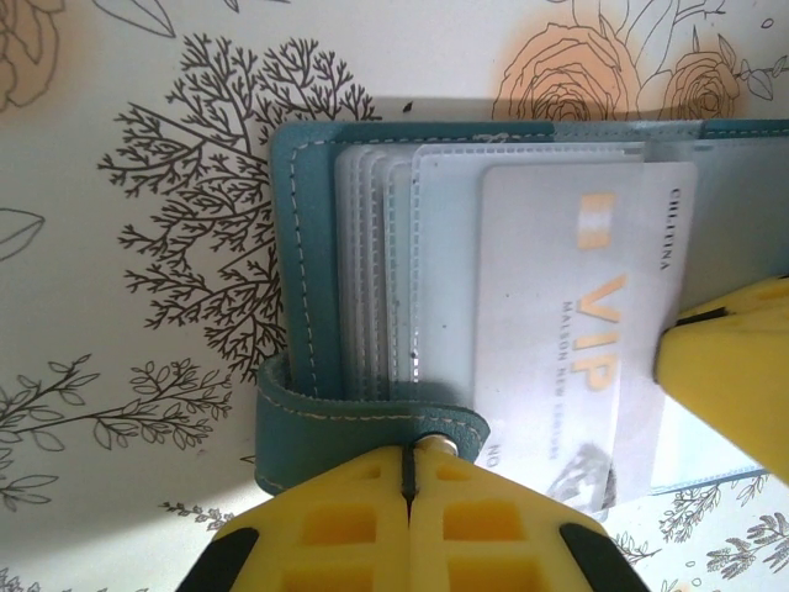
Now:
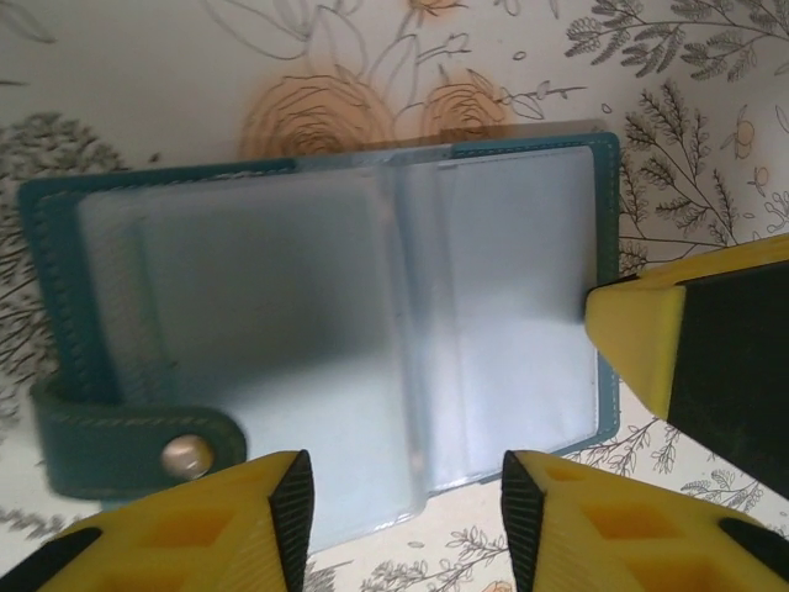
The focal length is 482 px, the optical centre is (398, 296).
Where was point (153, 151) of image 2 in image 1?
[407, 99]
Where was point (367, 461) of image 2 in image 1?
[572, 468]
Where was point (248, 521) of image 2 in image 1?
on the gripper
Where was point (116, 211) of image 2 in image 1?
[387, 170]
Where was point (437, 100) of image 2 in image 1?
[683, 68]
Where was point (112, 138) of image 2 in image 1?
[366, 79]
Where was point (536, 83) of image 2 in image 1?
[775, 57]
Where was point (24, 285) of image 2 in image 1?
[253, 251]
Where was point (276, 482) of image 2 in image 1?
on the gripper
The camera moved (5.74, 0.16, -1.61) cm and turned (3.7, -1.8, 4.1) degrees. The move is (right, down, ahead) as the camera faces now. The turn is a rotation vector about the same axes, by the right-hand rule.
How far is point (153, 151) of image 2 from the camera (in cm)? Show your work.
Match in image 1: (407, 99)
Lens distortion: small
Corrected for the turn = (407, 99) rotated by (-3.7, 1.8, -4.1) degrees = (409, 134)
Shift in x = 409 - 153 = 256 px
Pixels from centre = 409 - 398 = 11 px
Depth = (focal length * move right - pixels from centre * move ahead) / shift = (482 * 5.74 - 11 * (-1.61)) / 256 = (2766.68 - (-17.71)) / 256 = 2784.39 / 256 = 10.9 cm
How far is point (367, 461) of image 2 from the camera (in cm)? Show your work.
Match in image 1: (572, 468)
Lens distortion: small
Corrected for the turn = (572, 468) rotated by (-3.7, 1.8, -4.1) degrees = (607, 492)
Shift in x = 607 - 367 = 240 px
Pixels from centre = 607 - 398 = 209 px
Depth = (focal length * move right - pixels from centre * move ahead) / shift = (482 * 5.74 - 209 * (-1.61)) / 240 = (2766.68 - (-336.49)) / 240 = 3103.17 / 240 = 12.9 cm
